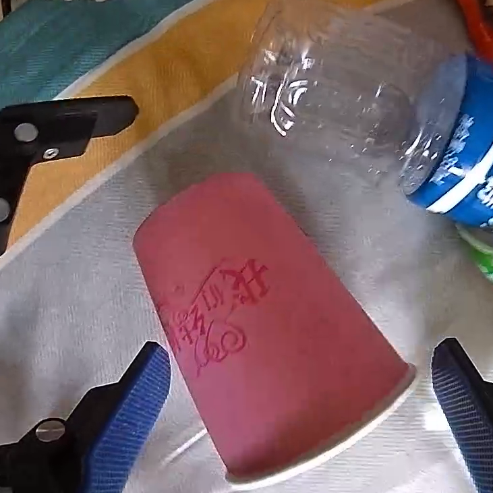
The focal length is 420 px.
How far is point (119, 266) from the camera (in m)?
0.15
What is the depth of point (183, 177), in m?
0.15
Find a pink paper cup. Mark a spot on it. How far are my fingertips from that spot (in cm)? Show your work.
Where the fingertips would meet: at (305, 355), depth ≈ 12.9 cm
Pink paper cup: at (282, 361), depth ≈ 9.9 cm
Ahead = object depth − fingertip depth = 9.9 − 12.9 = -3.0 cm
Right of the fingertips ≈ -0.6 cm
Down from the fingertips ≈ -0.7 cm
Total distance = √(ahead² + right² + down²) = √((-3.0)² + (-0.6)² + (-0.7)²) = 3.1 cm
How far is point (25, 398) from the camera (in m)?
0.14
